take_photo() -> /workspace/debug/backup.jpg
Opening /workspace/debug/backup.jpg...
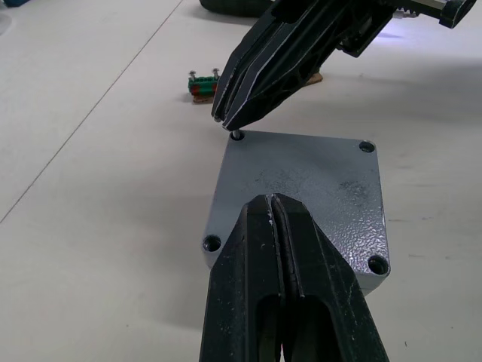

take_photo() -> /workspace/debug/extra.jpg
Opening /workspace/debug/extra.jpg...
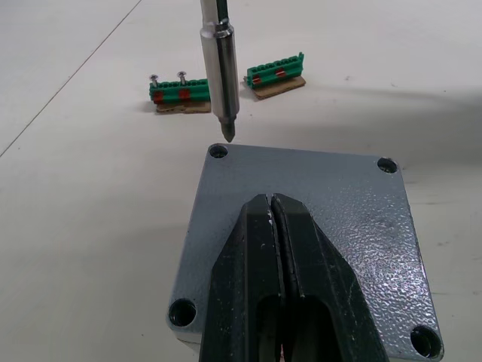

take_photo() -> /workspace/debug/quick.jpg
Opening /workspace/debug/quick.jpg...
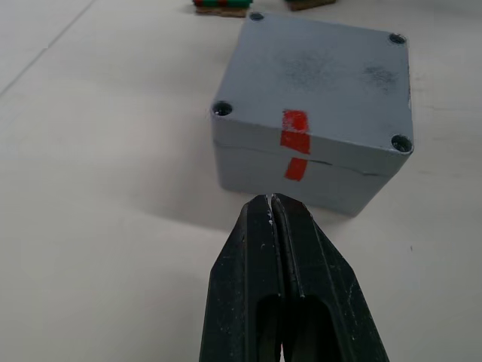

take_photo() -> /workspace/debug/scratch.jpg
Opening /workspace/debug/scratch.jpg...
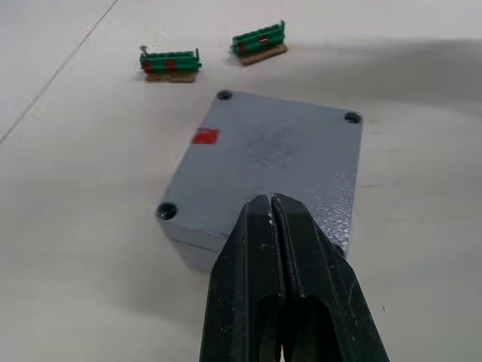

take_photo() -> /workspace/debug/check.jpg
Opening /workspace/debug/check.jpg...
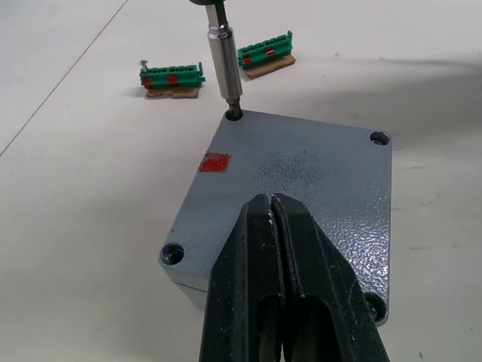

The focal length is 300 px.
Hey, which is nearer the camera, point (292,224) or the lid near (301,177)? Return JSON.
{"estimate": "point (292,224)"}
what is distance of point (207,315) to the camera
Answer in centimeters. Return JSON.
{"estimate_cm": 5.5}
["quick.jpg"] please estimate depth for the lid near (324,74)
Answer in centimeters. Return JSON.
{"estimate_cm": 13.3}
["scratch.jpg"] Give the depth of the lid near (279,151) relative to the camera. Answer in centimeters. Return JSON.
{"estimate_cm": 12.3}
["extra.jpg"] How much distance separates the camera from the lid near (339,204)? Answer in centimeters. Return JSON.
{"estimate_cm": 10.6}
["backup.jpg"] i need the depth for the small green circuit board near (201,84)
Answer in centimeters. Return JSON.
{"estimate_cm": 24.2}
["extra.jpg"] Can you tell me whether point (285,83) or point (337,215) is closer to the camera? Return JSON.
{"estimate": "point (337,215)"}
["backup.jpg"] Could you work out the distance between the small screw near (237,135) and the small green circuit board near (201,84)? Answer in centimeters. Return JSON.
{"estimate_cm": 12.2}
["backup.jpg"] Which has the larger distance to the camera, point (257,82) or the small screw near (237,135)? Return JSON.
{"estimate": "small screw near (237,135)"}
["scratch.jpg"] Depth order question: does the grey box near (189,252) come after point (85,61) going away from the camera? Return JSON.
{"estimate": false}
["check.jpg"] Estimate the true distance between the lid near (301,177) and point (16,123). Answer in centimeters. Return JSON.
{"estimate_cm": 21.7}
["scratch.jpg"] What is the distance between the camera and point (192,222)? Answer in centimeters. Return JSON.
{"estimate_cm": 10.4}
